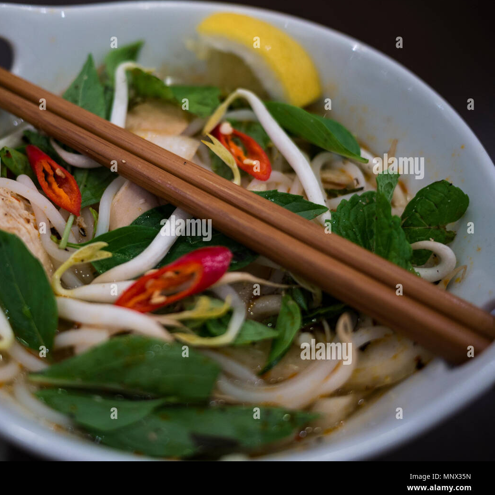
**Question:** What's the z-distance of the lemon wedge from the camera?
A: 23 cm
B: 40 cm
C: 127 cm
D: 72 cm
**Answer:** A

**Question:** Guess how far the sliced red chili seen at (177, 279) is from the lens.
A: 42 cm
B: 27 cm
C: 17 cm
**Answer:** C

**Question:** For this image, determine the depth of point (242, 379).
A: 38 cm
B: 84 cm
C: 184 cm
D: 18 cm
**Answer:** D

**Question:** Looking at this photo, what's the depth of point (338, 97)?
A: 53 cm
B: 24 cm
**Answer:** B

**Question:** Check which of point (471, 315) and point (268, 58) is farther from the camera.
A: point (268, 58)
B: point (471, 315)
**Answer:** A

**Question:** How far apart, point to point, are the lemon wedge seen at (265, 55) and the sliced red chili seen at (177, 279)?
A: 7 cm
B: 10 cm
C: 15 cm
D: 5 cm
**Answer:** B

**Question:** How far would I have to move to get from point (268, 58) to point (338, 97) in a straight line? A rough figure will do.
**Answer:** 4 cm

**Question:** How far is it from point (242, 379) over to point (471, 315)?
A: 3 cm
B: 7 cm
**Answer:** B

